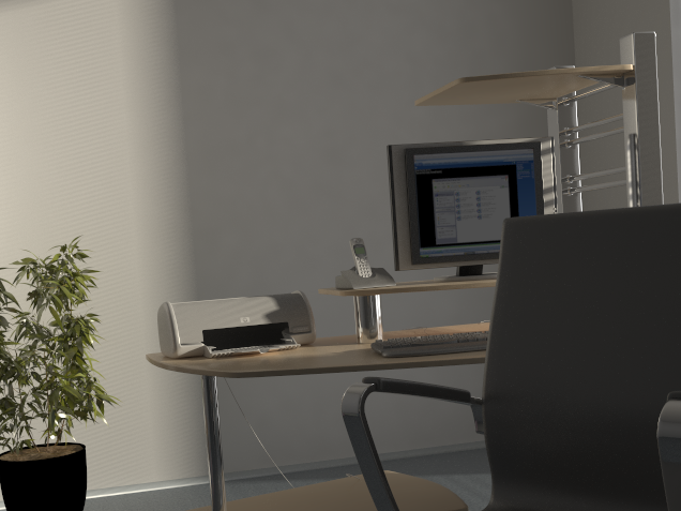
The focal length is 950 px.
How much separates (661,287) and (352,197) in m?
2.90

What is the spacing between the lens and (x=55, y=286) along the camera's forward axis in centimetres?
360

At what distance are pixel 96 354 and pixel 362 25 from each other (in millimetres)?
1933

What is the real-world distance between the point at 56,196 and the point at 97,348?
683 mm

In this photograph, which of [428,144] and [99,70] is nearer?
[428,144]

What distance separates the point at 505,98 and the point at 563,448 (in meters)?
1.65

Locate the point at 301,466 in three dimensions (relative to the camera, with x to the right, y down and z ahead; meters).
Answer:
(-0.18, 0.98, 4.36)

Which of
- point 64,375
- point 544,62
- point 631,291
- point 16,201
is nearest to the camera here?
point 631,291

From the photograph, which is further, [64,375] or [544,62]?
[544,62]

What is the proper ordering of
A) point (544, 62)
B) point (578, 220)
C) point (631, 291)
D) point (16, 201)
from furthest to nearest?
1. point (544, 62)
2. point (16, 201)
3. point (578, 220)
4. point (631, 291)

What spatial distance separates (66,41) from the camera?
4.15 meters

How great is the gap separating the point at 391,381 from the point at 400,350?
755 mm

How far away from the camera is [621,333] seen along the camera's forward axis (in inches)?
64.8

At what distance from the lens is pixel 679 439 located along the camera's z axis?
3.92ft

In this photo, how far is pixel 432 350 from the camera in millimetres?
2336

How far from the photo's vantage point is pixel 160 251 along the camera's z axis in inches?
167

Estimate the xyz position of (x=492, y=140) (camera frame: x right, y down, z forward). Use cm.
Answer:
(46, -35, 290)

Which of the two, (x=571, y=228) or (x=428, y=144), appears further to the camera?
(x=428, y=144)

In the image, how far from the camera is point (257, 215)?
4347 millimetres

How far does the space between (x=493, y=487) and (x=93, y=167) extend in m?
2.85

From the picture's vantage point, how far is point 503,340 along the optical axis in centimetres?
180

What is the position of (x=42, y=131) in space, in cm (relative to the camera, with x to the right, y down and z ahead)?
(-128, -53, 412)

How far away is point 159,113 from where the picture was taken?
13.9ft
